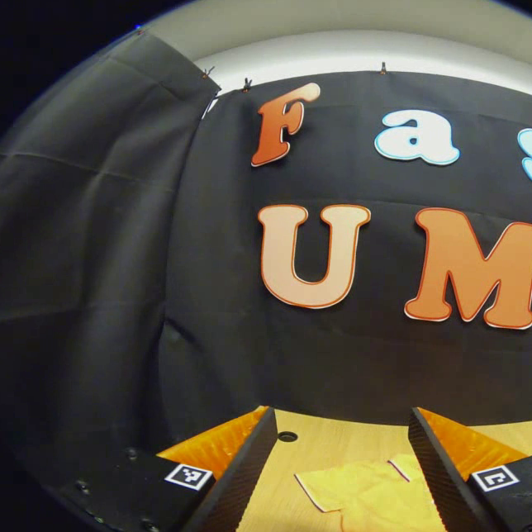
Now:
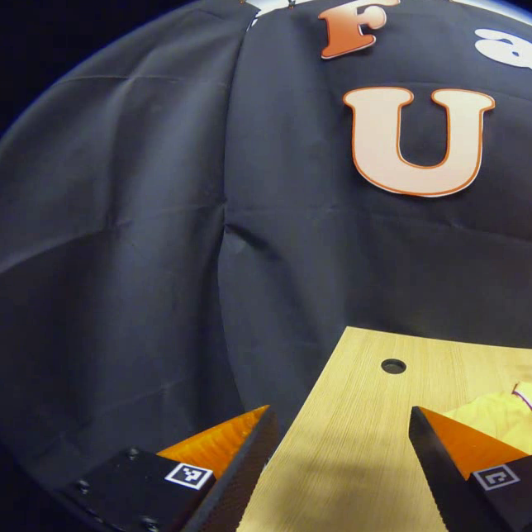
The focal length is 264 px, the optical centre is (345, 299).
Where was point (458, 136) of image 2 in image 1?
[336, 254]
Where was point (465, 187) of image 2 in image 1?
[340, 300]
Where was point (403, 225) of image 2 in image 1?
[295, 328]
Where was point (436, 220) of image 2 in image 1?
[320, 327]
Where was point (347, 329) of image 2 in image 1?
[257, 407]
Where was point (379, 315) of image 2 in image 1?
[283, 398]
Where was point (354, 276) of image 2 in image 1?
[261, 366]
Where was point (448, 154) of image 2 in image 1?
[329, 271]
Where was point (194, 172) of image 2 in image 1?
[145, 276]
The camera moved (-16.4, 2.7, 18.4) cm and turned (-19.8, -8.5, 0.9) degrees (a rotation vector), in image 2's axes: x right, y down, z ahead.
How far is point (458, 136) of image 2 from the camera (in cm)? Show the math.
Match in image 1: (336, 254)
Lens distortion: too large to triangulate
Depth by eye: about 42.1 cm
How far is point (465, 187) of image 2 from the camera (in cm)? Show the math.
Match in image 1: (340, 300)
Lens distortion: too large to triangulate
Depth by eye: about 47.0 cm
